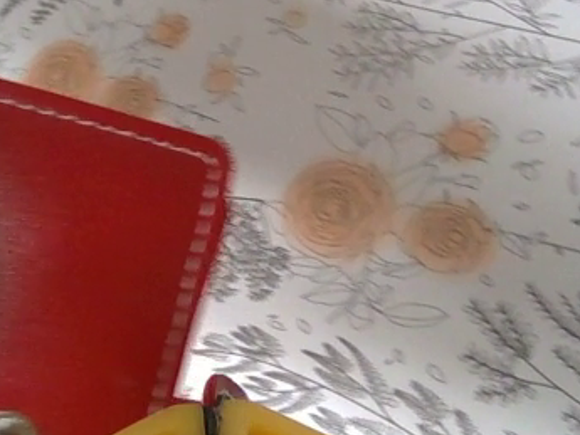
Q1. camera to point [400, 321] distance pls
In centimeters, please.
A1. 24.2 cm

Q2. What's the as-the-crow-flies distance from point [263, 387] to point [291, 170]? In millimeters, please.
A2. 85 mm

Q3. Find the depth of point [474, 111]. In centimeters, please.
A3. 26.0 cm

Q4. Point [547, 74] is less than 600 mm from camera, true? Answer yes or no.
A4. yes

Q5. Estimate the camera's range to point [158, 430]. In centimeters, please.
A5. 8.1 cm

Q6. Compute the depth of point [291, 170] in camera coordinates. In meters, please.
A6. 0.266 m

